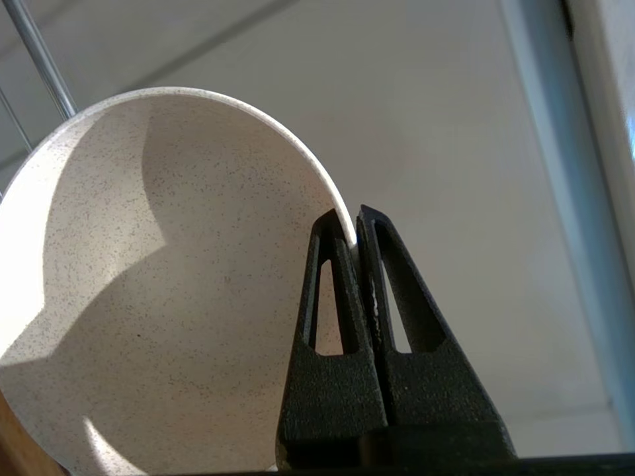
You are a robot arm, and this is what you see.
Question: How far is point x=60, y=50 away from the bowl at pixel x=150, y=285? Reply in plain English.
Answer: Looks like 224 millimetres.

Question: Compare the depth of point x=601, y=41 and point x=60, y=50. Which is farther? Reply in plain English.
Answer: Point x=60, y=50, I'd say.

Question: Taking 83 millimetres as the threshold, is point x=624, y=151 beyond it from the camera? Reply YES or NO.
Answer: YES

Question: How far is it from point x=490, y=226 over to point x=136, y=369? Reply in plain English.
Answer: Roughly 219 millimetres.

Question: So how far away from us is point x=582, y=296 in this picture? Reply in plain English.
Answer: 269 millimetres.

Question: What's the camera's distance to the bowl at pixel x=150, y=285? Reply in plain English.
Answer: I'd estimate 184 millimetres.

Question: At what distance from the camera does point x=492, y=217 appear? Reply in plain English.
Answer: About 272 millimetres.

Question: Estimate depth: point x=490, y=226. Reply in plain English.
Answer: Maybe 275 millimetres.

